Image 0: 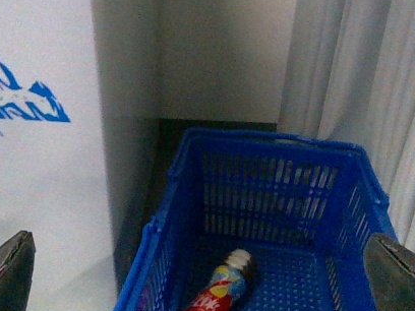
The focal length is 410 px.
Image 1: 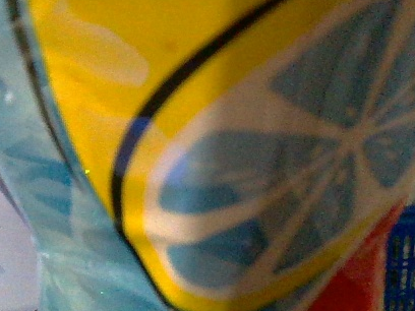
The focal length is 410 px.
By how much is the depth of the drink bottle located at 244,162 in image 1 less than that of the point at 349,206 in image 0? 63.2 cm
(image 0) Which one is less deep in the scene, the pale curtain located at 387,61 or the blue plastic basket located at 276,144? The pale curtain
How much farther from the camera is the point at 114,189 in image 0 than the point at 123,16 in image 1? 46.6 cm
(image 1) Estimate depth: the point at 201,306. Roughly 6.1 cm
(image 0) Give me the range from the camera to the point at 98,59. Roughly 40.6 cm
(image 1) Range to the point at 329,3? Roughly 6.0 cm
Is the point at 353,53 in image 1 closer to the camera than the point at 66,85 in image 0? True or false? True
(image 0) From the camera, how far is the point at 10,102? Roughly 41.2 cm
